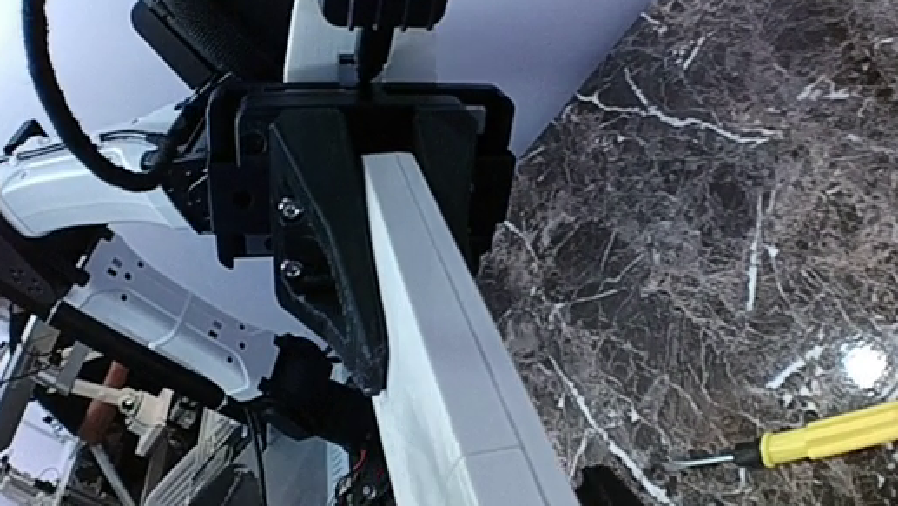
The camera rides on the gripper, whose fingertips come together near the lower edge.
| end effector lateral offset to the yellow handle | right 21.8 cm |
| the yellow handle depth along approach from fingertips | 7.9 cm |
